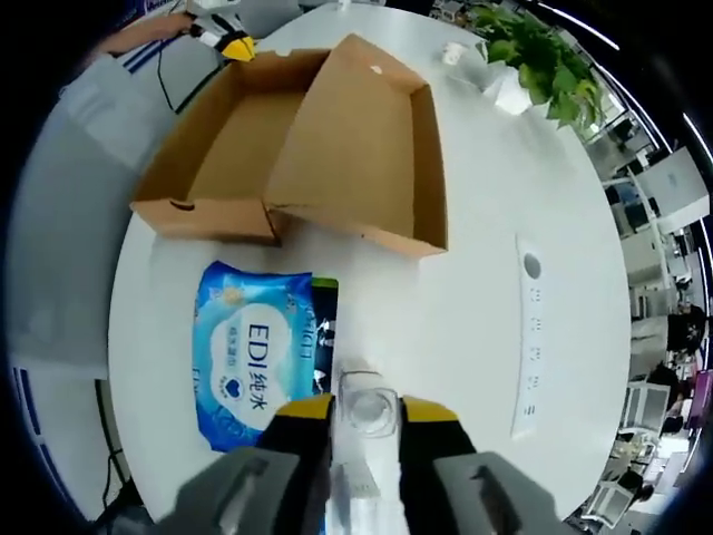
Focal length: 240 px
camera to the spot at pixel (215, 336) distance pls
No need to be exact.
170mm
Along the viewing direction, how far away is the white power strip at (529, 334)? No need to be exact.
262mm
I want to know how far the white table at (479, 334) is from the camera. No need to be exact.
249mm
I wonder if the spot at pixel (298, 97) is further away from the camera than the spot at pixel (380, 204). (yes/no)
yes
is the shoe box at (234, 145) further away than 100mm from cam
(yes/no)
yes
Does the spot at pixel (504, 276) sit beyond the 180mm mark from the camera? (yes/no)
yes
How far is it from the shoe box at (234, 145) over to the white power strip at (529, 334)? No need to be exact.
480mm
